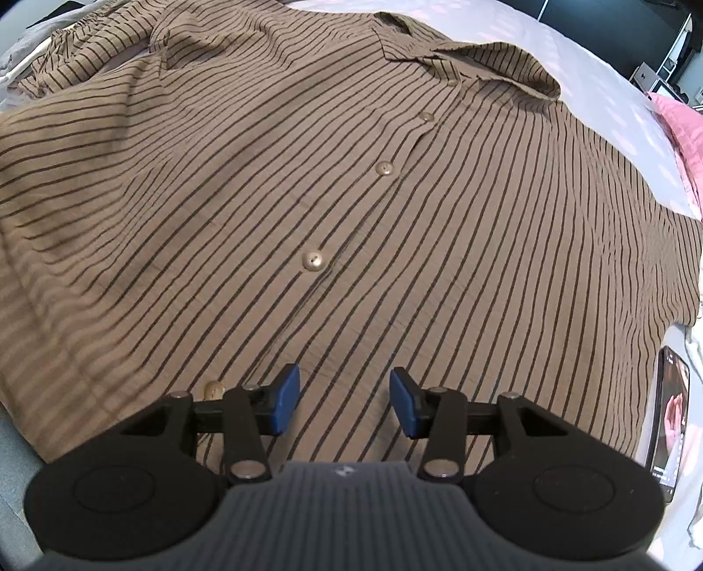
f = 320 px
sensor-to-surface at (549,95) distance (centimetres): 33.4
farther target (the surface at (374,48), the surface at (482,166)): surface at (374,48)
the surface at (243,38) depth (from camera) (centimetres): 31.0
which farther the surface at (369,60) or the surface at (526,222): surface at (369,60)
camera depth of the surface at (593,252) (centimetres): 24.5
direct distance the surface at (593,252)–the surface at (526,222) (centimetres): 8.2
